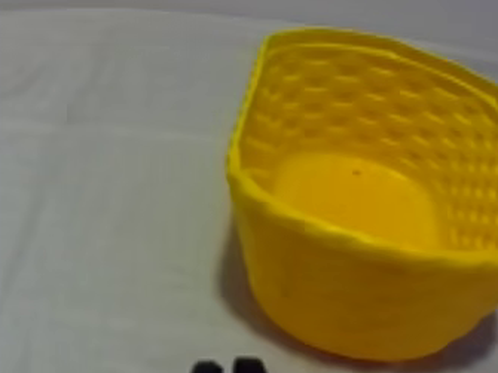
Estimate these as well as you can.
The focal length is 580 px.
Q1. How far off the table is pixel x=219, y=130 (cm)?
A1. 0 centimetres

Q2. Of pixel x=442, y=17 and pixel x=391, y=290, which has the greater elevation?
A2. pixel x=391, y=290

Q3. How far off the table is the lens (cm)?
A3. 26 centimetres

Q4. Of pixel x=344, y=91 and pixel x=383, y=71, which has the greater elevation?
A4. pixel x=383, y=71

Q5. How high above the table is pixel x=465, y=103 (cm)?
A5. 8 centimetres

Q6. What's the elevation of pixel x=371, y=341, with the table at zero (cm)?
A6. 3 centimetres

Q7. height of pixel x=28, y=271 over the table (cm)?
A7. 0 centimetres

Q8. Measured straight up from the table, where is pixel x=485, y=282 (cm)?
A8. 9 centimetres

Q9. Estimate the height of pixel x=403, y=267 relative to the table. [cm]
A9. 9 centimetres

